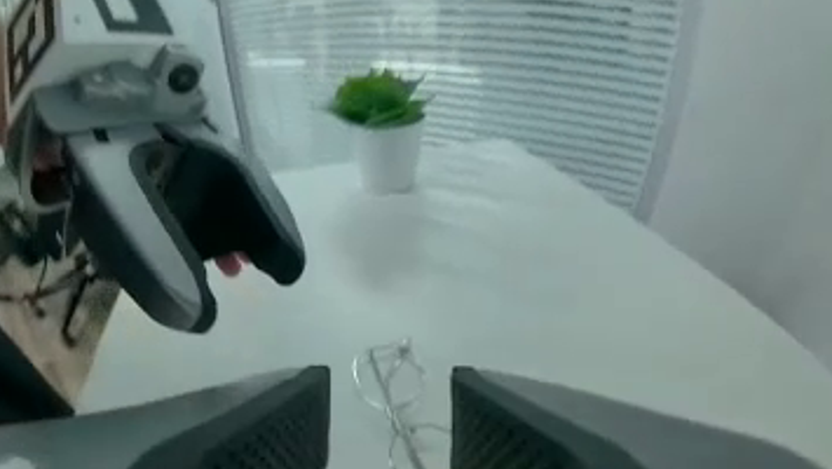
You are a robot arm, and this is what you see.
What would you say the width of the white pot is? Answer: About 78 mm
